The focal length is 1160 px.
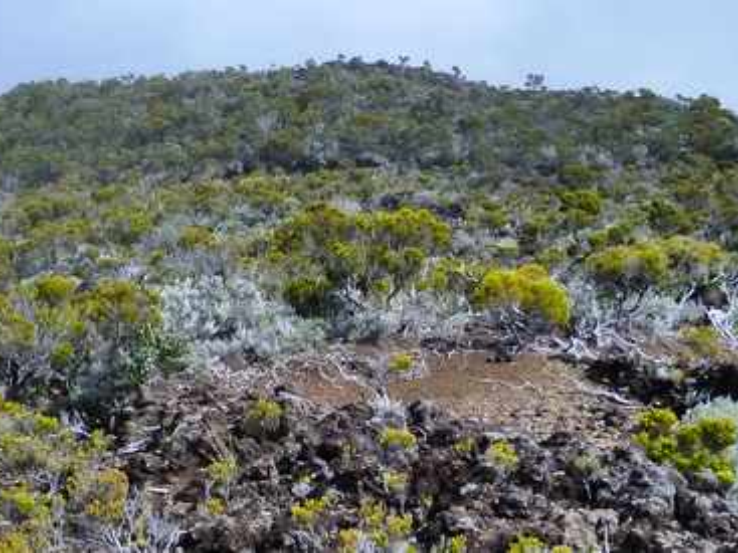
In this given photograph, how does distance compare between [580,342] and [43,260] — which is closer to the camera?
[580,342]

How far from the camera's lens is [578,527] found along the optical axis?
4378mm

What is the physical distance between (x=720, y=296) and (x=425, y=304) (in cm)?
248

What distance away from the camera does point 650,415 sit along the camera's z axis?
537 cm

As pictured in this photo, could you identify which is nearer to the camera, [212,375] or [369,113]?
[212,375]

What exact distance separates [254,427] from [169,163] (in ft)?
81.0

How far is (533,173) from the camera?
26.2 m

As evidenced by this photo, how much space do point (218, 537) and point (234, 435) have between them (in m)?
1.14

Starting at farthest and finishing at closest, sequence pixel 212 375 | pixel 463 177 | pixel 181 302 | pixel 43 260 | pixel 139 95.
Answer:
pixel 139 95 > pixel 463 177 > pixel 43 260 > pixel 181 302 > pixel 212 375

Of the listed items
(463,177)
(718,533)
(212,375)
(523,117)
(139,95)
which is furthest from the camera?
(139,95)

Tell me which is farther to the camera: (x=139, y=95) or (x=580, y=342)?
(x=139, y=95)

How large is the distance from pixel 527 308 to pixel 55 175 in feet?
82.5

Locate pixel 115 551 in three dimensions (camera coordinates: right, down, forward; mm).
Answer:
(-983, 1067, 4425)

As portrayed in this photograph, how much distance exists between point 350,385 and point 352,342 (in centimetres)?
105

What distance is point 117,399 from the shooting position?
6.68 meters

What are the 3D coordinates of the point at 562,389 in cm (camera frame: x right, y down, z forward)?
(107, 63, 657)

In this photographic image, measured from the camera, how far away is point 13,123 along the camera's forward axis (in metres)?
37.0

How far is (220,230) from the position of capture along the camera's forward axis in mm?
19037

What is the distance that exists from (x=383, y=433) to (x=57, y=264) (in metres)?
13.1

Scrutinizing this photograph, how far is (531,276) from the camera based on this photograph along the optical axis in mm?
8076

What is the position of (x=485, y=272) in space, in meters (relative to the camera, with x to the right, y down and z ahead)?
(0.88, -0.03, 8.91)

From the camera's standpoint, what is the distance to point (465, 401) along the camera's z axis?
631cm

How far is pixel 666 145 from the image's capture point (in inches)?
1120
